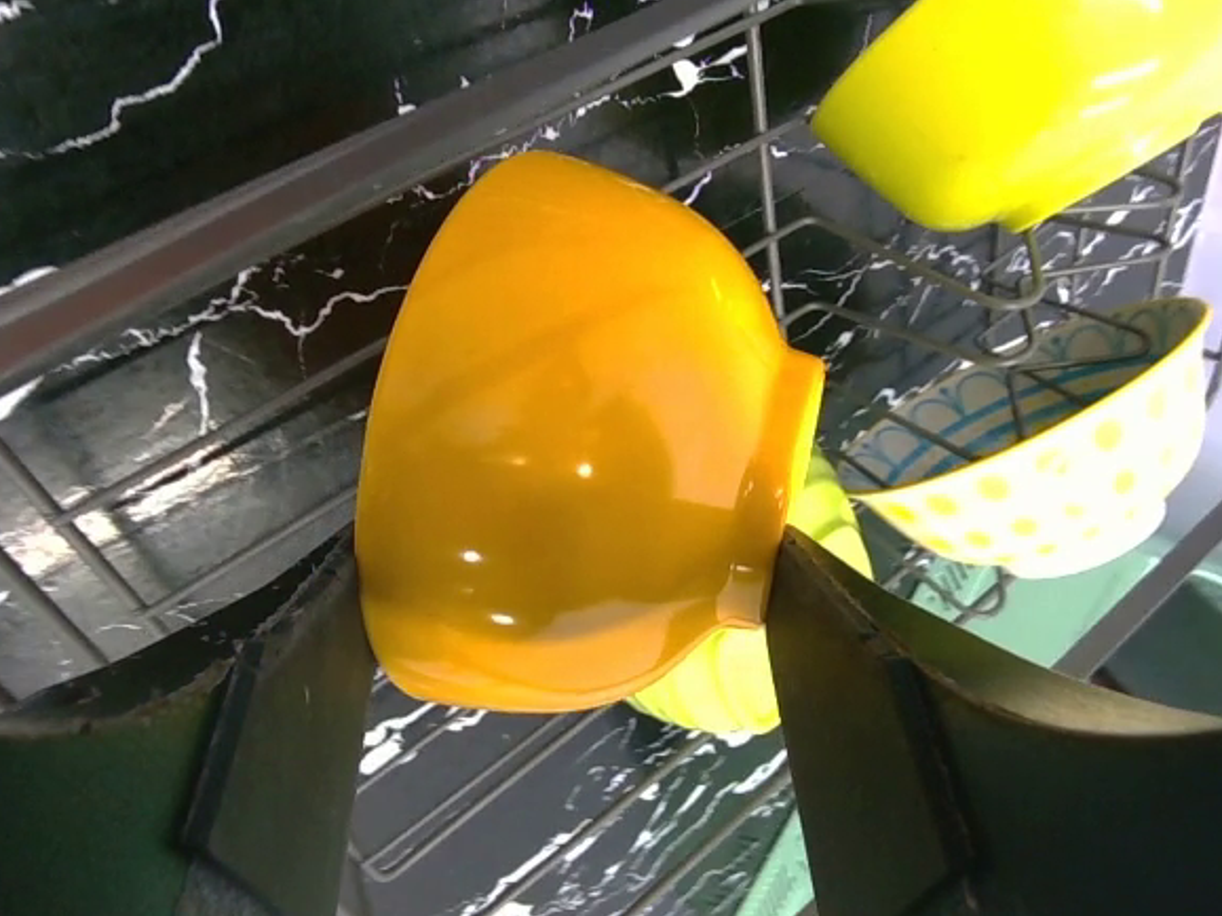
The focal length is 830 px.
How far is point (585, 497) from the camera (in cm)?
12.0
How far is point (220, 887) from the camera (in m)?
0.07
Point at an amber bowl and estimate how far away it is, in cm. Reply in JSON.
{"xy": [577, 425], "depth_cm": 11.9}
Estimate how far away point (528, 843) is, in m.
0.34
